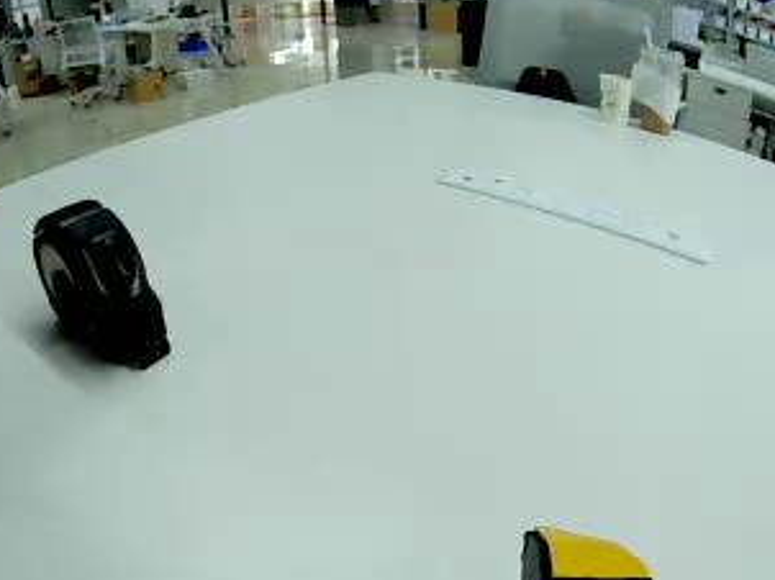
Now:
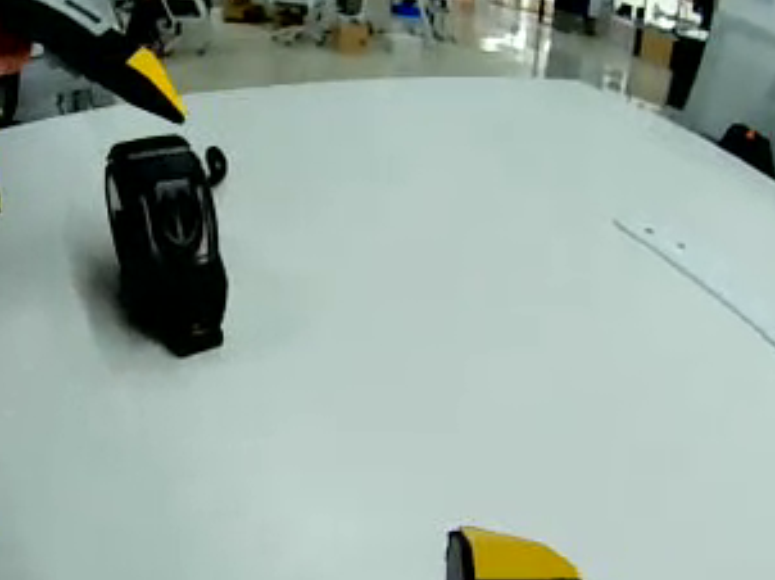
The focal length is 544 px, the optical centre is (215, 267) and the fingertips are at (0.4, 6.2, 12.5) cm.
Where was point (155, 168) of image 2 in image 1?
[83, 228]
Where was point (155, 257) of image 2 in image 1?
[105, 297]
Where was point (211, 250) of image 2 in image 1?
[142, 282]
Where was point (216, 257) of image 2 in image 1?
[147, 287]
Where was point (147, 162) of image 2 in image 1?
[76, 225]
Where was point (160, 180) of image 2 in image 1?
[93, 236]
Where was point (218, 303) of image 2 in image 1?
[159, 321]
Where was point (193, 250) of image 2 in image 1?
[130, 284]
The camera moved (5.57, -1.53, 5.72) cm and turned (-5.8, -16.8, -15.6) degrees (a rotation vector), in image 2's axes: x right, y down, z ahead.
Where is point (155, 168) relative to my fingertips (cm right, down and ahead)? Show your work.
In image 1: (83, 228)
Lens distortion: small
With the camera's turn undone = (83, 228) rotated by (5.8, 16.8, 15.6) degrees = (265, 162)
Shift in x = 265 − 155 = 110 px
Pixels from centre = 265 − 215 = 50 px
Depth = (focal length × move right − pixels from centre × move ahead) / shift = (544 × 5.57 − 50 × 5.72) / 110 = (3030.08 − 286) / 110 = 2744.08 / 110 = 24.9 cm
Right of the camera = (x − centre x) × depth / focal length = (155 − 215) × 24.9 / 544 = -2.7 cm
Down from the camera = (y − centre y) × depth / focal length = (168 − 267) × 24.9 / 544 = -4.5 cm
From the fingertips = (right, down, depth) − fingertips = (-2.7, -4.5, 24.9) − (0.4, 6.2, 12.5) = (-3.1, -10.7, 12.4) cm
Between the fingers? no
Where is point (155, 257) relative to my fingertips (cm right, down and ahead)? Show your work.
In image 1: (105, 297)
Lens distortion: small
With the camera's turn undone = (105, 297) rotated by (5.8, 16.8, 15.6) degrees = (268, 233)
Shift in x = 268 − 155 = 113 px
Pixels from centre = 268 − 215 = 53 px
Depth = (focal length × move right − pixels from centre × move ahead) / shift = (544 × 5.57 − 53 × 5.72) / 113 = (3030.08 − 303.16) / 113 = 2726.92 / 113 = 24.1 cm
Right of the camera = (x − centre x) × depth / focal length = (155 − 215) × 24.1 / 544 = -2.7 cm
Down from the camera = (y − centre y) × depth / focal length = (257 − 267) × 24.1 / 544 = -0.4 cm
From the fingertips = (right, down, depth) − fingertips = (-2.7, -0.4, 24.1) − (0.4, 6.2, 12.5) = (-3.1, -6.6, 11.6) cm
Between the fingers? no
